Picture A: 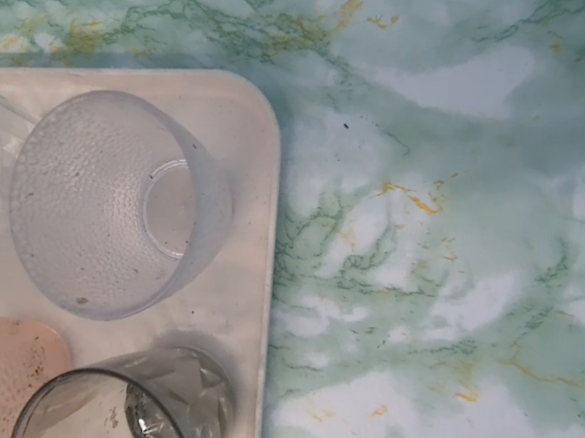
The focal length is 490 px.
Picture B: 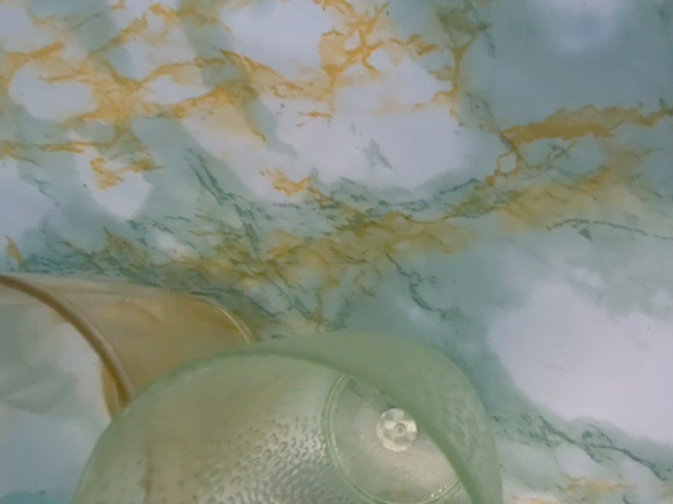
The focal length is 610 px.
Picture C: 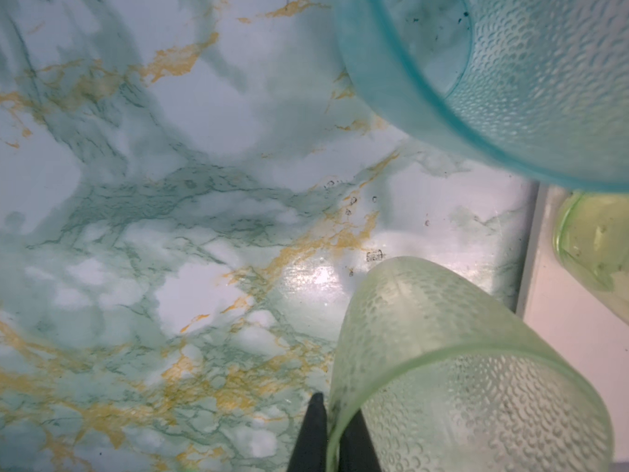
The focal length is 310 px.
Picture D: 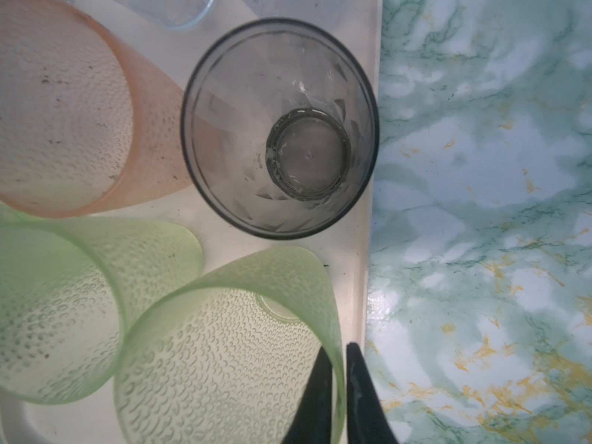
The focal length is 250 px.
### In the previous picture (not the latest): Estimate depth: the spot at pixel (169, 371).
Approximately 7.4 inches.

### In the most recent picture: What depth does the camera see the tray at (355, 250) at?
Approximately 6.7 inches.

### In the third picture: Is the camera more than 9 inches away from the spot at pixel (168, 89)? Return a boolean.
False

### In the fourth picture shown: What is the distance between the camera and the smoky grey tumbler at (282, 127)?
Approximately 6.4 inches.

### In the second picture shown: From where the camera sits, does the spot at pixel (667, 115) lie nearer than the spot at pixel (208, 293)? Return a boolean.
True

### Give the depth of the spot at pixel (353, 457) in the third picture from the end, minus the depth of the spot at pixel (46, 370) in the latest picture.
2.6 inches.

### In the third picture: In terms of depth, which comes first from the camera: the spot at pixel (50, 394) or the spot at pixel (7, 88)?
The spot at pixel (7, 88).

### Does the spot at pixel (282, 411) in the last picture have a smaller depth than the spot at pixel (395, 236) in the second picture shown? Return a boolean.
True

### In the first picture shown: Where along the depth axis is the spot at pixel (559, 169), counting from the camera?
Approximately 8.6 inches.

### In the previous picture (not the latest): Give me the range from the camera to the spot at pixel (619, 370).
Approximately 7.0 inches.

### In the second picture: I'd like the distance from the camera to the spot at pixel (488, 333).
Approximately 7.3 inches.

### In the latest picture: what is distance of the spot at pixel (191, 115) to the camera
Approximately 3.9 inches.

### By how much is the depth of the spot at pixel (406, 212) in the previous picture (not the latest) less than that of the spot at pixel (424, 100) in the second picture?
1.4 inches.

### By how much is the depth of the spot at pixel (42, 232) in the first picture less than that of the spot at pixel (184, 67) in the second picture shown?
1.5 inches.

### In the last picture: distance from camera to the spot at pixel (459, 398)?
Approximately 6.8 inches.

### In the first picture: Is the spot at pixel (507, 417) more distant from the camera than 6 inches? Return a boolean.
True

